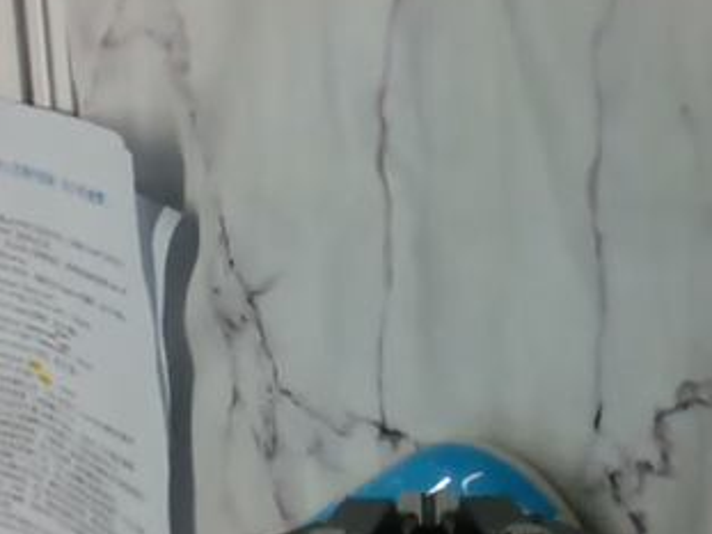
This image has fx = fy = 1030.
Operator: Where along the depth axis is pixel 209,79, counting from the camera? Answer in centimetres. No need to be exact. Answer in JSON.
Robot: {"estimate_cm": 42}
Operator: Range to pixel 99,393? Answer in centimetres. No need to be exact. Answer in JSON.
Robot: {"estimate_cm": 53}
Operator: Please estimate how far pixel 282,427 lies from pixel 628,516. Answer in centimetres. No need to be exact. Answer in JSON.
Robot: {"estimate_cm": 16}
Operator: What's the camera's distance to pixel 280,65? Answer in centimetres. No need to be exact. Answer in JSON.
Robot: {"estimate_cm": 40}
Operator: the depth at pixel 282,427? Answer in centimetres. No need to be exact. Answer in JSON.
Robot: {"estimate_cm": 44}
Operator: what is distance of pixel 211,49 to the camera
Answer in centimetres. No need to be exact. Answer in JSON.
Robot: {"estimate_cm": 42}
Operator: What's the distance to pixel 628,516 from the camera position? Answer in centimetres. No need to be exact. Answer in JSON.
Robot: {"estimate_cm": 34}
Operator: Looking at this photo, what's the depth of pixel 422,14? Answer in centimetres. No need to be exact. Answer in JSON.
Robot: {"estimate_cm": 35}
